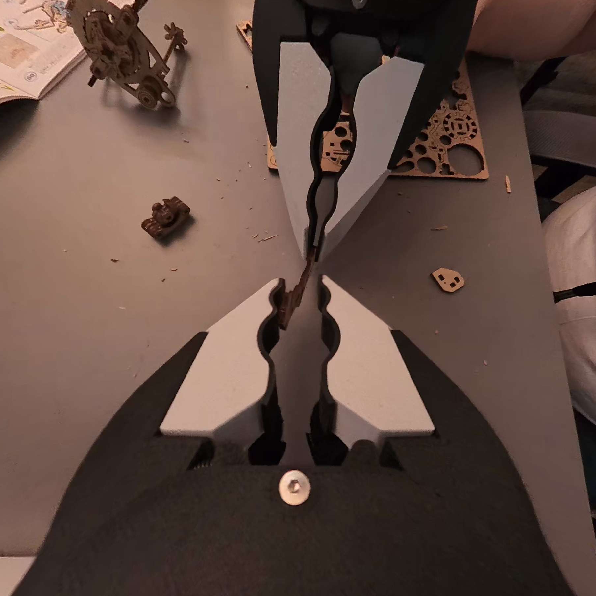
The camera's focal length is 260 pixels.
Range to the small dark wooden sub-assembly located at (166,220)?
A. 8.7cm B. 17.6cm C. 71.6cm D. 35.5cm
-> B
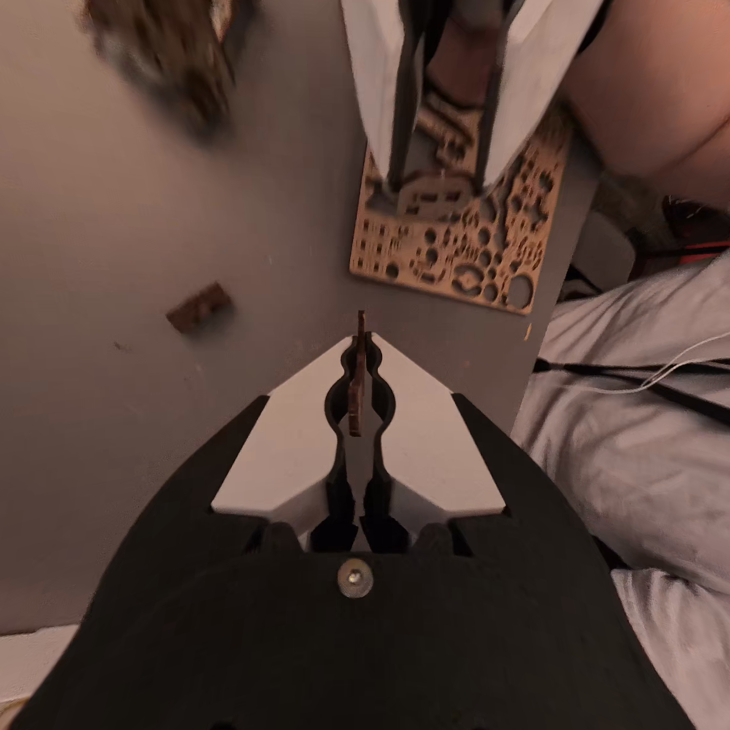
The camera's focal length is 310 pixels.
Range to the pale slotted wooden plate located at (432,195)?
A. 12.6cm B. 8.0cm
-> B
